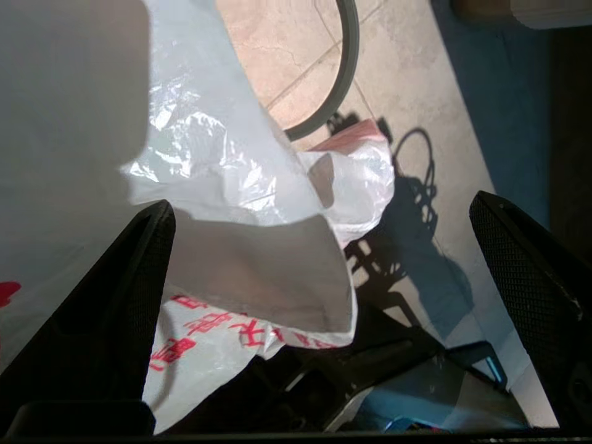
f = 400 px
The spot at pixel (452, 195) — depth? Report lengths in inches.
The depth is 29.5 in.
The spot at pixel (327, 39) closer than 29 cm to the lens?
no
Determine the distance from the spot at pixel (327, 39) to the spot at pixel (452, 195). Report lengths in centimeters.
Roughly 38.8 cm in a straight line.
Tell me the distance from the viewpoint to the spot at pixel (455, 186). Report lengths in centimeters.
Its depth is about 74.9 cm.
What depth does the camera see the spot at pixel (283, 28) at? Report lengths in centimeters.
Close to 48.4 cm.
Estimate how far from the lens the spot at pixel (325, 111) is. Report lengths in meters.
0.540 m, roughly.
